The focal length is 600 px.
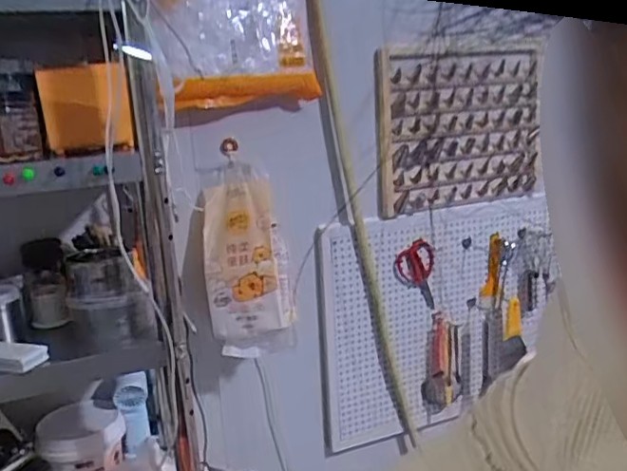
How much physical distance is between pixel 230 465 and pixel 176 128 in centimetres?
66.7

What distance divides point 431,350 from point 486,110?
0.522m

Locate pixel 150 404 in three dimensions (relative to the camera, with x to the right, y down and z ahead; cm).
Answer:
(-28.7, 29.7, 105.7)

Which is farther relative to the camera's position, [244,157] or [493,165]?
[493,165]

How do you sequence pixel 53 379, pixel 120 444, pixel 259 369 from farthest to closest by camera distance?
1. pixel 259 369
2. pixel 120 444
3. pixel 53 379

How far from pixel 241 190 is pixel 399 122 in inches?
13.32

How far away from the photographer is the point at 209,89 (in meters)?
0.966

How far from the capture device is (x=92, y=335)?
0.803 metres

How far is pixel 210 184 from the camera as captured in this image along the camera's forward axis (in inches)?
40.93

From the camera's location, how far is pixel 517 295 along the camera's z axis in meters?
1.326

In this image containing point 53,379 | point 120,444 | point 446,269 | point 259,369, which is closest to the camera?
point 53,379

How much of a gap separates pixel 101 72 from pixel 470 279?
2.819ft

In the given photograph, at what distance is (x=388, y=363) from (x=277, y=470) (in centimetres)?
31.4

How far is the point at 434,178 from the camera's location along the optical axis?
1.205m

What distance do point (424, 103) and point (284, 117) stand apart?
307 millimetres

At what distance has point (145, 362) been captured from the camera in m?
0.794

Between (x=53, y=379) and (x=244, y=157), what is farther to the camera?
(x=244, y=157)

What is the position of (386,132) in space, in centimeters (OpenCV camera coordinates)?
(13.8, -19.6, 113.8)

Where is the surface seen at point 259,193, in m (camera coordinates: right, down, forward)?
(-0.093, -0.073, 1.034)

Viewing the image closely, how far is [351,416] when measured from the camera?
1259mm

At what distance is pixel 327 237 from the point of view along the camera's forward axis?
114.0cm

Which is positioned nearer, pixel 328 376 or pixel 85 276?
pixel 85 276

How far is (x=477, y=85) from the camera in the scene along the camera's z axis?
1.218 m
